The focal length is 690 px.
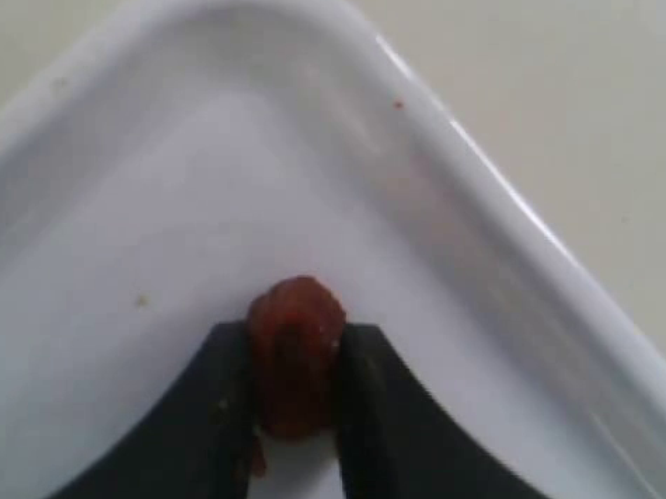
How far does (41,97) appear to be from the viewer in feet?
0.394

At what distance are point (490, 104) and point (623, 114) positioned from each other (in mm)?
24

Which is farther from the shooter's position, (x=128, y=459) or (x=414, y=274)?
(x=414, y=274)

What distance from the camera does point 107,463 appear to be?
0.076 meters

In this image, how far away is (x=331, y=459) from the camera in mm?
129

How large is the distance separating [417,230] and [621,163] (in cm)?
3.9

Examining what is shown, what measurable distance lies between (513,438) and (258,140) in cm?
7.2

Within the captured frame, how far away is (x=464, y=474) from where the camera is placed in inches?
3.03

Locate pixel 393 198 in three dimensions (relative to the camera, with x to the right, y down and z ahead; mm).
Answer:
(11, -9, 126)

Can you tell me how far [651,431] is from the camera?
134mm

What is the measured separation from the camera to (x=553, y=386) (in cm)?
13.2

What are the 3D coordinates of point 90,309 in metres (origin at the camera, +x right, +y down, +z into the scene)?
(-0.044, 0.011, 0.125)

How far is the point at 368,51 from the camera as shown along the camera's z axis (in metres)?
0.120

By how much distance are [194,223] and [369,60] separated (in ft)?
0.141

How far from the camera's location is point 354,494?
0.111 m

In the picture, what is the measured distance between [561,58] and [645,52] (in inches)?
0.60

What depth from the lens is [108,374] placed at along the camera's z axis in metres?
0.127

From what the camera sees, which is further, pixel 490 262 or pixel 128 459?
pixel 490 262

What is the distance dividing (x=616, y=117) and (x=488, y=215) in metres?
0.030

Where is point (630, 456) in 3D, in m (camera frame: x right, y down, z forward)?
(0.054, 0.038, 0.135)

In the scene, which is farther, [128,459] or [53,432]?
[53,432]
